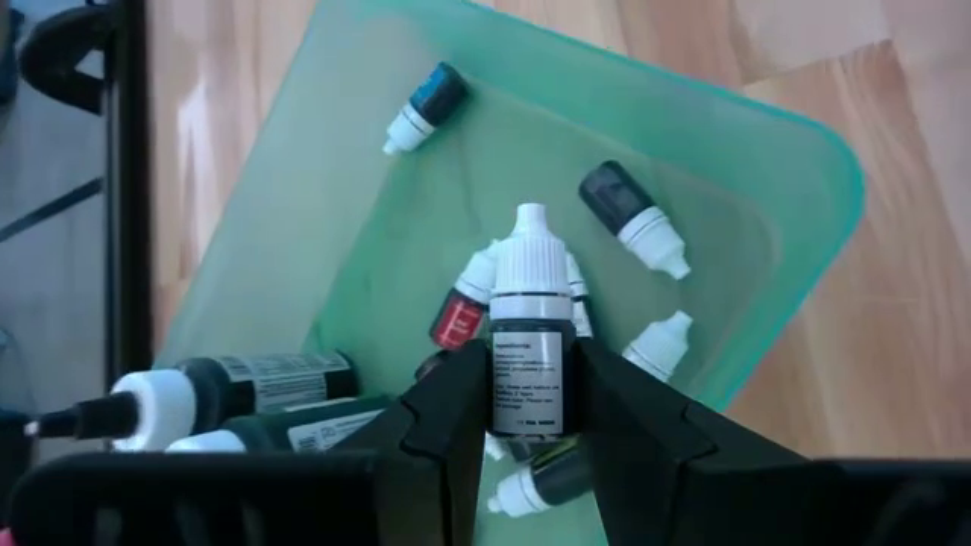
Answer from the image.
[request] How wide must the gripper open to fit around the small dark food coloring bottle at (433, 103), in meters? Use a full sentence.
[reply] The true width of the small dark food coloring bottle at (433, 103) is 0.016 m.
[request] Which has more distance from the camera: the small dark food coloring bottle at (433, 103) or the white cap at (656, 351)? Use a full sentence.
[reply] Ranking the white cap at (656, 351) and the small dark food coloring bottle at (433, 103) by depth, the farther comes out as the small dark food coloring bottle.
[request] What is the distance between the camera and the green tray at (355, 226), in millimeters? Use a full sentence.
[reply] The camera sees the green tray at (355, 226) at a depth of 248 mm.
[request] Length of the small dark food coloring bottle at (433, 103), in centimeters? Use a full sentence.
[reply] The span of the small dark food coloring bottle at (433, 103) along its longest direction is 4.8 cm.
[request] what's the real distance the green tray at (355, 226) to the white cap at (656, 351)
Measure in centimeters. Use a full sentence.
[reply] The distance from the green tray at (355, 226) to the white cap at (656, 351) is 15.7 cm.
